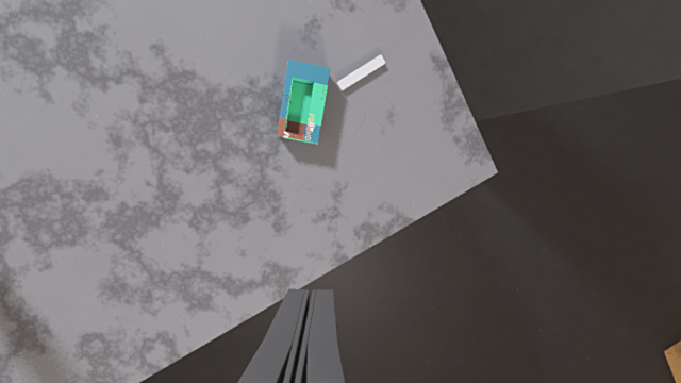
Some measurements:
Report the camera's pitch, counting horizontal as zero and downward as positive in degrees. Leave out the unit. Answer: 80
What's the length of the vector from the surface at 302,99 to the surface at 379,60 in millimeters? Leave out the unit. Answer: 115
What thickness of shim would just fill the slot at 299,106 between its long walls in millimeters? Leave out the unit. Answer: 26
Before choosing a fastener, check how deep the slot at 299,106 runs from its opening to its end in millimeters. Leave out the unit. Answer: 14
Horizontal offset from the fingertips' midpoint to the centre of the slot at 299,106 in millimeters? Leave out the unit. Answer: 113
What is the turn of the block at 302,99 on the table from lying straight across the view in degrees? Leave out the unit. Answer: 80
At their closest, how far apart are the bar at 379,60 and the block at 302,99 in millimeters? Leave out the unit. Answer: 13
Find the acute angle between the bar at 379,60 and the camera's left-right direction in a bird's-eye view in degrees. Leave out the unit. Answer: 32
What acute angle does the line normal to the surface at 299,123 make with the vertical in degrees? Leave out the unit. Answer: 0
